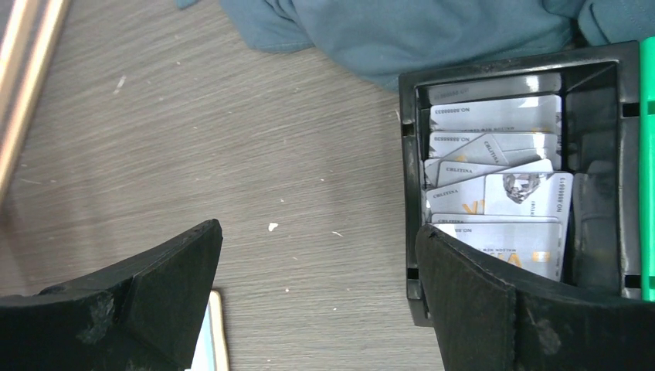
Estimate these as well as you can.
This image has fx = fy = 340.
To reach the black plastic tray at pixel (590, 75), the hand has to go right.
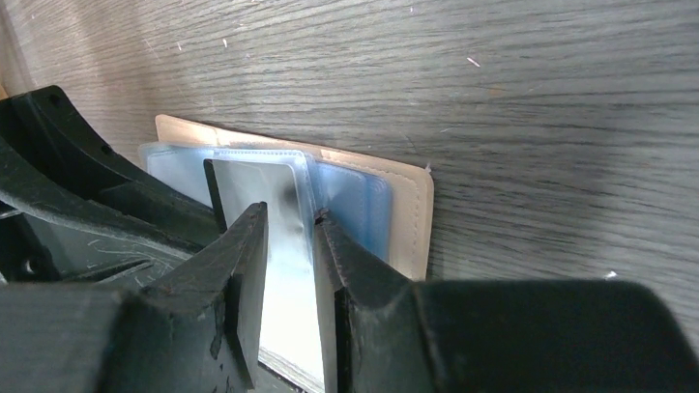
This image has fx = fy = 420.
To reach the small tan folding card holder at pixel (409, 180), the hand has to go right.
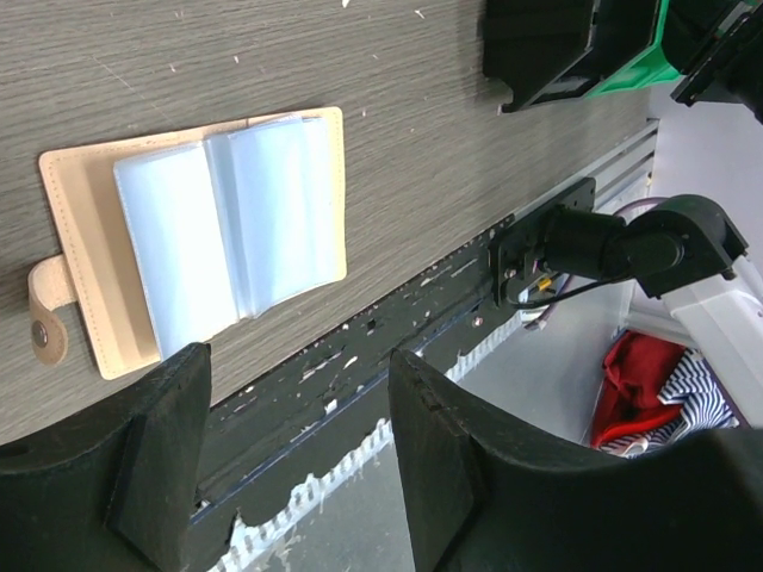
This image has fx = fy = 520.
To reach the small tan folding card holder at pixel (90, 277), the hand has to go left.
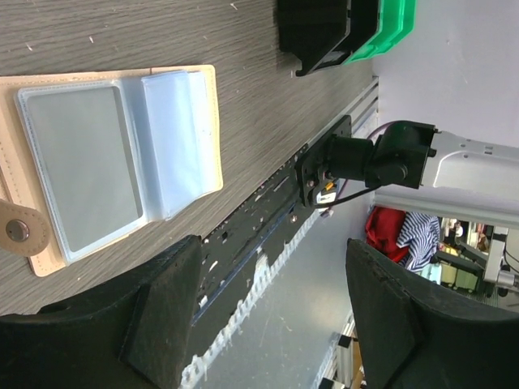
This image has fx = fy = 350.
To reach the card holder at pixel (105, 142), the hand has to go left.
